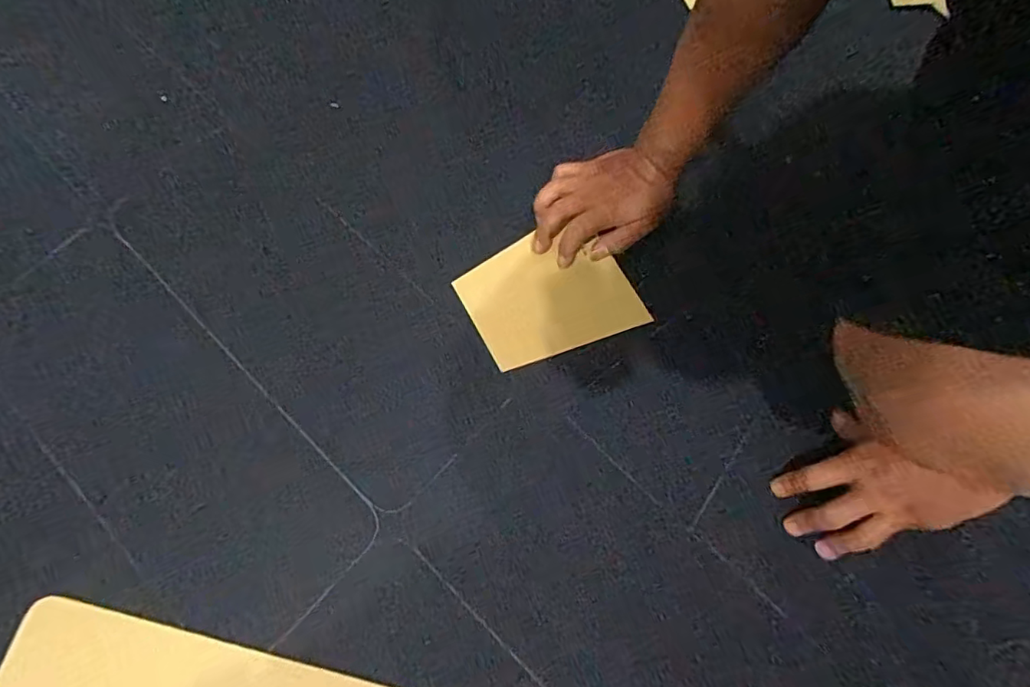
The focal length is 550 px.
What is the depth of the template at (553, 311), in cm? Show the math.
Edges: (481, 339), (617, 262)
Actual span ≈ 15.7 cm
Span in pixels = √((617 - 481)² + (339 - 262)²) = 156 px
Depth = focal length · actual span / span in pixels = 550 · 15.7 / 156 = 55.4 cm
